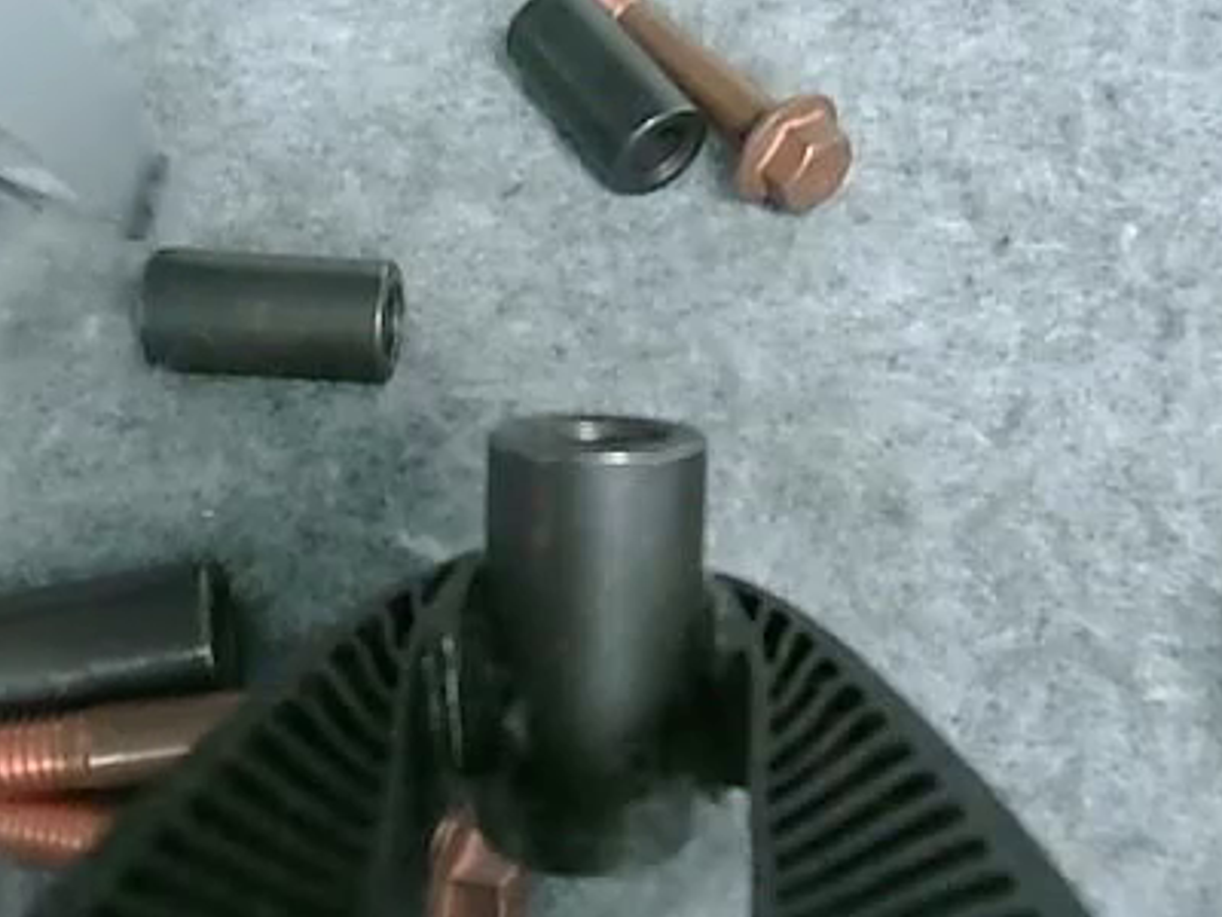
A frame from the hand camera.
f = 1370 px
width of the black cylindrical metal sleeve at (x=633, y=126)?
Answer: 1.8 cm
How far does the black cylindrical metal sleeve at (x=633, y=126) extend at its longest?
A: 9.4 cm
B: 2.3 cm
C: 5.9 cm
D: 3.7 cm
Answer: D
